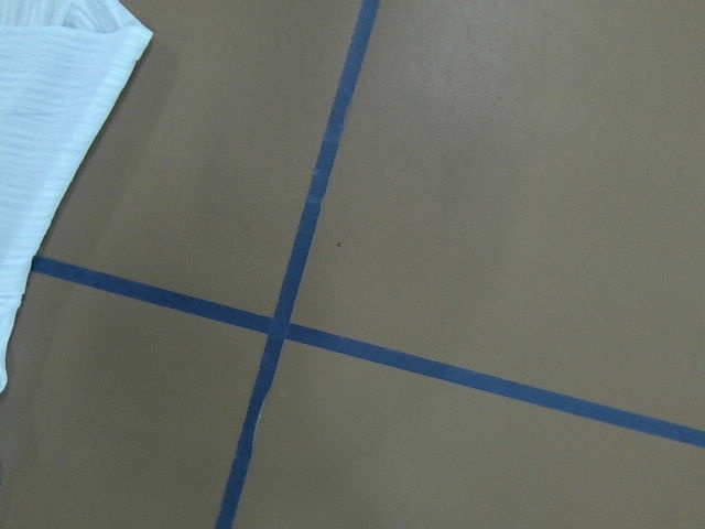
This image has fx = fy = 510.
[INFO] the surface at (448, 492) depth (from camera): 12 in.
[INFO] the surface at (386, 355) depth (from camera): 12 in.
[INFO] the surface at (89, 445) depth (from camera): 12 in.
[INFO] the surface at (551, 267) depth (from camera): 12 in.
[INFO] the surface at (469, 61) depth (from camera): 12 in.
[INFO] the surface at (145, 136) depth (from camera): 12 in.
